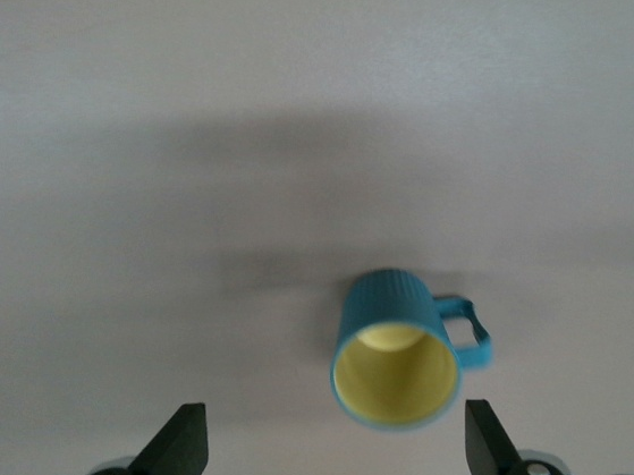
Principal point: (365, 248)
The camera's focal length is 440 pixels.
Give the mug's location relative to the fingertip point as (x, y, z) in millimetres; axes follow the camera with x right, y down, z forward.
(36, 35, 188)

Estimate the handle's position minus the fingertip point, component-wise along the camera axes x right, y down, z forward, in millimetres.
(81, -13, 195)

